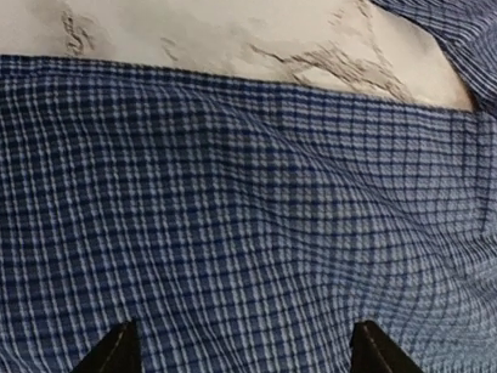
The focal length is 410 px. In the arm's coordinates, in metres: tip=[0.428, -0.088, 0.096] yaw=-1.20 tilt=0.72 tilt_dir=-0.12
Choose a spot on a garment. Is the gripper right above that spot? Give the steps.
Garment: pixel (56, 201)
Going straight down, the gripper lands at: (182, 295)
Gap right in the picture ≈ -0.050 m
Gap up in the picture ≈ 0.037 m
Picture right, in the arm's axes = (cos(yaw), sin(yaw)) = (cos(-1.20), sin(-1.20)) = (0.362, -0.932)
Picture up, in the arm's axes = (-sin(yaw), cos(yaw)) = (0.932, 0.362)
Move = gap right × picture right + gap up × picture up = -0.050 × (0.362, -0.932) + 0.037 × (0.932, 0.362) = (0.016, 0.060) m
New position = tip + move = (0.428, -0.088) + (0.016, 0.060) = (0.444, -0.028) m
Distance to move = √(0.016² + 0.060²) = 0.062 m
Lined up (within 0.02 m)? 0.062 ≥ 0.02, so no
